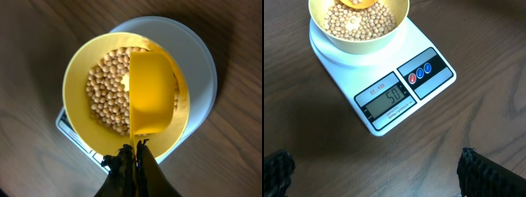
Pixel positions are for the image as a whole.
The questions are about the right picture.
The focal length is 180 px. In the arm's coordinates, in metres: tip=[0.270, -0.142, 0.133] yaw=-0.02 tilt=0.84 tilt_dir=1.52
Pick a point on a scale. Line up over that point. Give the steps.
Scale: pixel (408, 82)
Where the gripper would land: (371, 166)
Error right in the picture ≈ 0.050 m
Error up in the picture ≈ 0.110 m
Picture right, in the arm's axes = (cos(yaw), sin(yaw)) = (cos(-0.02), sin(-0.02)) = (1.000, -0.020)
Picture up, in the arm's axes = (-sin(yaw), cos(yaw)) = (0.020, 1.000)
Move = error right * picture right + error up * picture up = 0.050 * (1.000, -0.020) + 0.110 * (0.020, 1.000) = (0.052, 0.109) m
New position = tip + move = (0.270, -0.142) + (0.052, 0.109) = (0.322, -0.033) m
Distance to move = sqrt(0.052^2 + 0.109^2) = 0.121 m
Lined up already (within 0.02 m)? 0.121 >= 0.02, so no
